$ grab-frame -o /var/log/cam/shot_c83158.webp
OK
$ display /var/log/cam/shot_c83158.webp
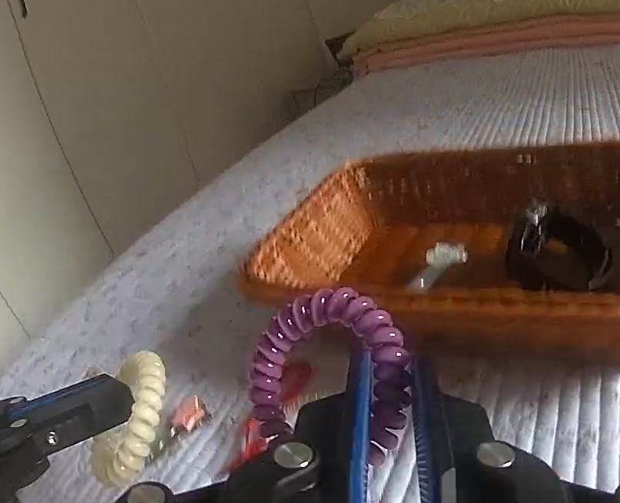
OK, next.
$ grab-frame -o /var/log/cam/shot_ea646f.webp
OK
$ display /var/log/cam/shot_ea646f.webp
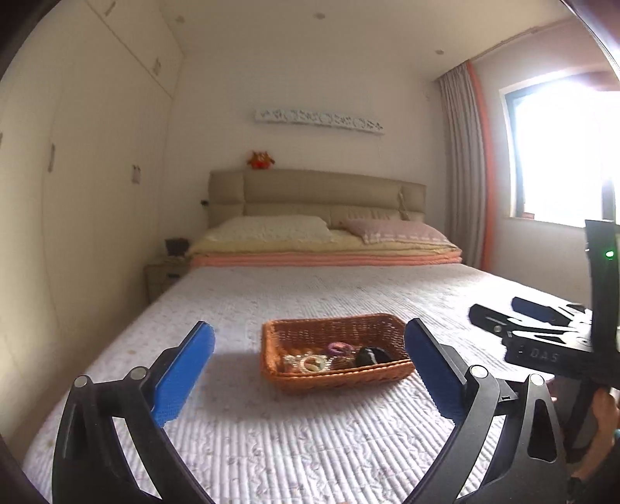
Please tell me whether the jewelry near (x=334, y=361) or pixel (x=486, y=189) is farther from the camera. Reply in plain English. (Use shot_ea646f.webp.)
Pixel (x=486, y=189), it's more distant.

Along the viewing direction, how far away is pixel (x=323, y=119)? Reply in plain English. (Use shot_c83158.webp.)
85.8 centimeters, roughly.

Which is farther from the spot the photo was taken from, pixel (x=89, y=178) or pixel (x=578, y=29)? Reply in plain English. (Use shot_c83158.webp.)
Looks like pixel (x=89, y=178).

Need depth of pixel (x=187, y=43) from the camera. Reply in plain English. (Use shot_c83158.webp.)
I'd say 146.4 centimeters.

